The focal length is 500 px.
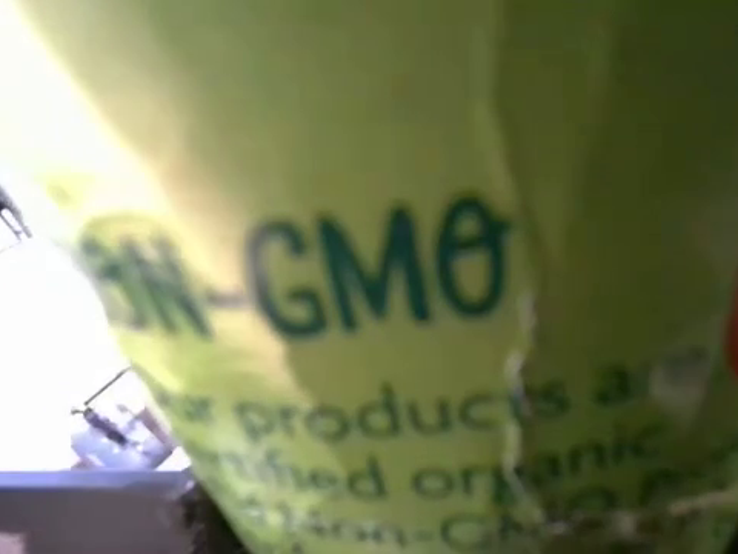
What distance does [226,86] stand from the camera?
0.85 inches

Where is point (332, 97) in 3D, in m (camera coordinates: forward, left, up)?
(0.021, 0.001, 0.007)

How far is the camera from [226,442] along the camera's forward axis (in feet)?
0.097

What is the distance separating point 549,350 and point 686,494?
0.015m

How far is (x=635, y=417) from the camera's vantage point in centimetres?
2.6

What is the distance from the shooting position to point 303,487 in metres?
0.029

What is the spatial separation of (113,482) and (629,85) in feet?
0.135

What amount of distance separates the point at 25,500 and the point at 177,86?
3.4 centimetres

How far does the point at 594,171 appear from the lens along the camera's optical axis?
2.1 cm

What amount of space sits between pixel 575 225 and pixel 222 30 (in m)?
0.017

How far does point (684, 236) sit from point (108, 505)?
0.137 feet

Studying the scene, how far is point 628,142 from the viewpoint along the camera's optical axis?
0.020 metres

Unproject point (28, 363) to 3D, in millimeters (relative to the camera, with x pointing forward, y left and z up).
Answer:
(2717, 1735, -447)

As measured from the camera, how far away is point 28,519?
0.128 ft

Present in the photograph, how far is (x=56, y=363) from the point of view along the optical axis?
277.9cm

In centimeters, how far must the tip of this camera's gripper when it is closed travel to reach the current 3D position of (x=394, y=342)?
8.8

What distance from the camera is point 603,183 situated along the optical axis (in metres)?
0.021

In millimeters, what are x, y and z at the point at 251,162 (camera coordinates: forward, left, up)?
(23, 5, 5)

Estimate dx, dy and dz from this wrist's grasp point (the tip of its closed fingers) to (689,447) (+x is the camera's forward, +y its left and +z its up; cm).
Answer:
(-8.1, 0.3, 1.0)

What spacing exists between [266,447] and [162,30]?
2.1 centimetres
